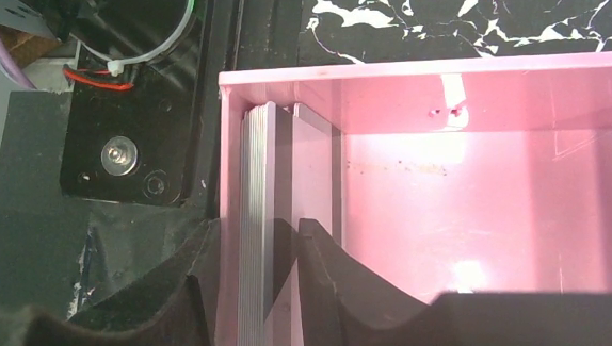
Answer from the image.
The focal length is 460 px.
Depth comparison of the point at (609, 98) and the point at (455, 280): the farther is the point at (455, 280).
Depth comparison of the point at (322, 26) and the point at (276, 153): the farther is the point at (322, 26).
The camera is separated from the point at (322, 18) by 22.5 cm.
From the point at (526, 2) to the point at (455, 280) it is 12.6 cm.
The point at (526, 2) has a depth from the camera of 21.2 cm.
The point at (170, 106) sits 22.7 cm from the camera.
